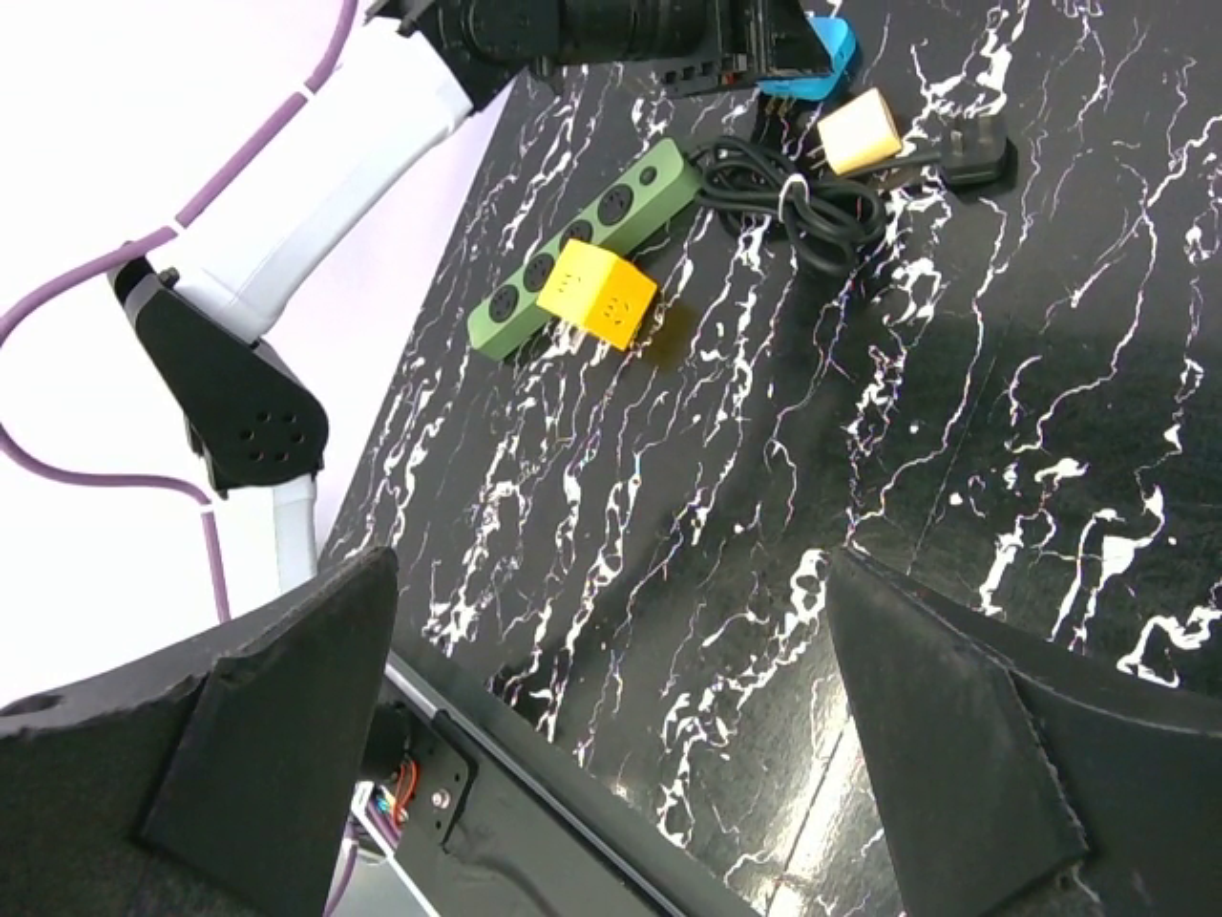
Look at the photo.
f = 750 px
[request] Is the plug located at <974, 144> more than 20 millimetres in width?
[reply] Yes
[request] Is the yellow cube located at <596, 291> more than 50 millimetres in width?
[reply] Yes
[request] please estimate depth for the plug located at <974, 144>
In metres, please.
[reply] Roughly 0.439 metres from the viewpoint.
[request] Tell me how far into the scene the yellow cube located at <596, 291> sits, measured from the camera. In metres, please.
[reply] It's roughly 0.553 metres from the lens.
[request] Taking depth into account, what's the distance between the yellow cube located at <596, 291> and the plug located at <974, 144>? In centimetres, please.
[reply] 26.1 centimetres
